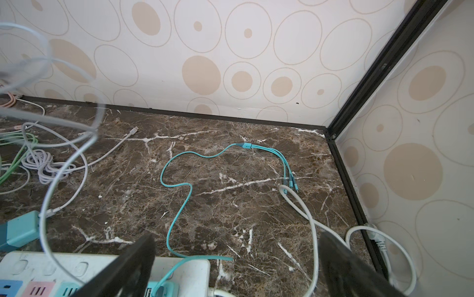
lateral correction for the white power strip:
Left
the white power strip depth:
23 centimetres
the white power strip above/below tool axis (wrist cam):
Down: 17 centimetres
